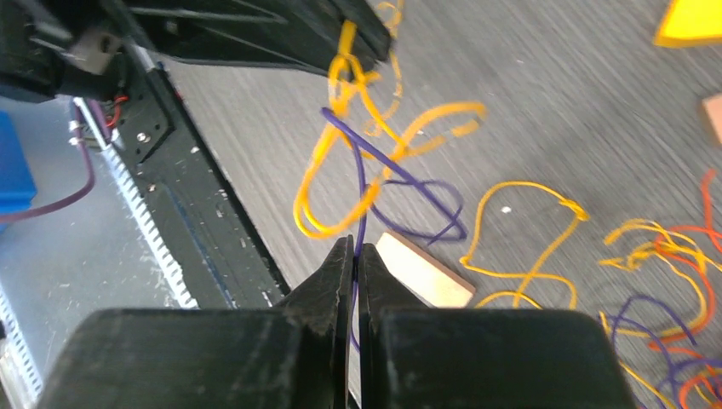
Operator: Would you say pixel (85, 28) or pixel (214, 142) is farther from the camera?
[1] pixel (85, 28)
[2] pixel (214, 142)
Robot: 2
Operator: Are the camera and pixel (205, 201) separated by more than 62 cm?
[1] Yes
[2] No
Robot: 2
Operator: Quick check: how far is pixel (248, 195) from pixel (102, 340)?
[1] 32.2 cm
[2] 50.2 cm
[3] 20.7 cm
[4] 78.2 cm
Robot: 1
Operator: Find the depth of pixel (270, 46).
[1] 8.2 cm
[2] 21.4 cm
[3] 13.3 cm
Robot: 3
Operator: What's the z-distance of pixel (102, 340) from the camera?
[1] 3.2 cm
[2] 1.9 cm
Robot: 1
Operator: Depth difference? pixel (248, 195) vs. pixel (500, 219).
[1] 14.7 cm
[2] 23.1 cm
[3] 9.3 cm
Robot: 3
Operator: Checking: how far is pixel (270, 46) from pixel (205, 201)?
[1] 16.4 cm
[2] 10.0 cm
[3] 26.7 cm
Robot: 3
